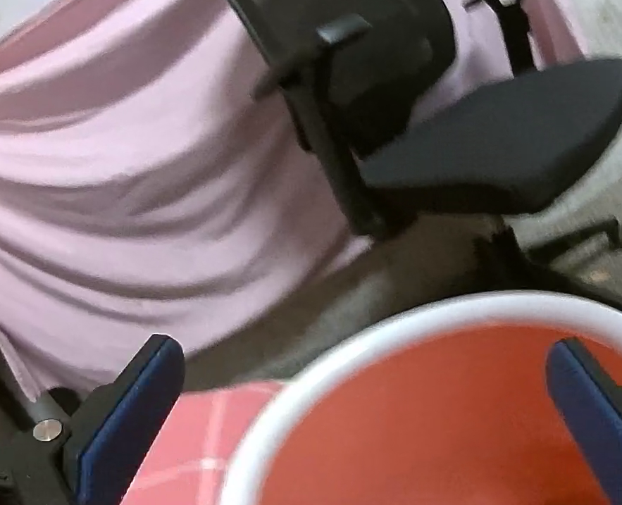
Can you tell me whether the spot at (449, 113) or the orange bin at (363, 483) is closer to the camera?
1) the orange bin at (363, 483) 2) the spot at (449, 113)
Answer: 1
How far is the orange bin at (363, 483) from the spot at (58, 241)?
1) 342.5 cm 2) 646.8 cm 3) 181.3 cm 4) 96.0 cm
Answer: 4
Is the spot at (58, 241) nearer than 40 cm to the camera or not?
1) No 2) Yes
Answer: 1
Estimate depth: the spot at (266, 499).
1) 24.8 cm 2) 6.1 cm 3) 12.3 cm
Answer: 1
